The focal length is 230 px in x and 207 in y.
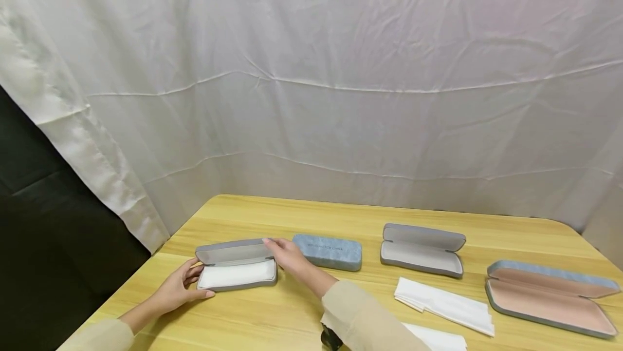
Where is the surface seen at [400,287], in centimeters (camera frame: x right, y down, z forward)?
(17.6, 24.2, 45.5)

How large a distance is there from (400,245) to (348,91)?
16.23 inches

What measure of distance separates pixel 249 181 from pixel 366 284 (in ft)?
1.549

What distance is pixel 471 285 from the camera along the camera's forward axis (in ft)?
1.503

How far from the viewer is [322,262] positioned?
19.75 inches

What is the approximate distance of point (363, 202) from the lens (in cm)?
71.1

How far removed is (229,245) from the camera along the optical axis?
1.609ft

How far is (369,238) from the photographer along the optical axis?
0.585 metres

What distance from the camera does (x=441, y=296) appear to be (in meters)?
0.437

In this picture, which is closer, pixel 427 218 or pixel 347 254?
pixel 347 254

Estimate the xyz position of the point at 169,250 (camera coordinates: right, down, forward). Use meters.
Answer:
(-0.350, 0.205, 0.577)

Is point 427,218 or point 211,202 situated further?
point 211,202

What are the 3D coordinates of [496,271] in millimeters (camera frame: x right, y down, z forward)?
(345, 195, 429)

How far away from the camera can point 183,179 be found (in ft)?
2.092

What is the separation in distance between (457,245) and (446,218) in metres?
0.157

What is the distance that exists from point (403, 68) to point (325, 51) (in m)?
0.170

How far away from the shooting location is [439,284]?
0.460 m

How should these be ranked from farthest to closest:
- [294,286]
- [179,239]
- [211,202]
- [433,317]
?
[211,202] → [179,239] → [294,286] → [433,317]

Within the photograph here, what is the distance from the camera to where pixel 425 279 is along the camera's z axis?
46.9cm

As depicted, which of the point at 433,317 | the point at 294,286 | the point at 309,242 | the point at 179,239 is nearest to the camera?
the point at 433,317

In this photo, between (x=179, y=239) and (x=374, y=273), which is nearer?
(x=374, y=273)

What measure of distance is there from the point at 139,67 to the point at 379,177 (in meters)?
0.620

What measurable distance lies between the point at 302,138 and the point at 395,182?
292 millimetres
